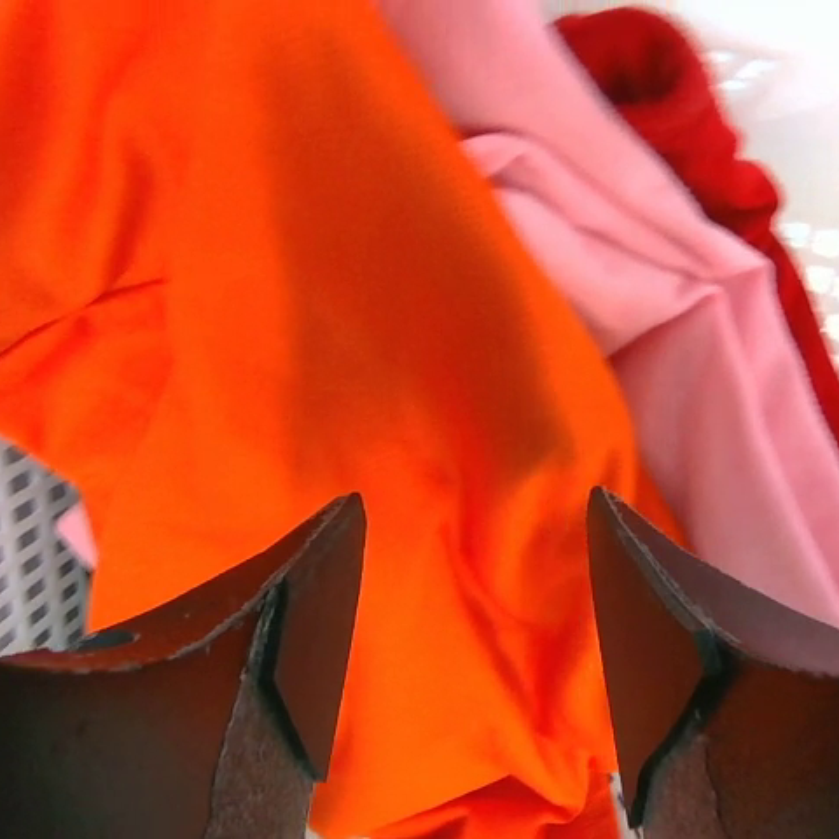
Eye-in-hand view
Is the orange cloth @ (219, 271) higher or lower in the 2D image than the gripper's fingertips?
higher
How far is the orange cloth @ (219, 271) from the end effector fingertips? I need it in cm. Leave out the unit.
7.7
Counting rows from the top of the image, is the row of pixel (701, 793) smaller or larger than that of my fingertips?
larger
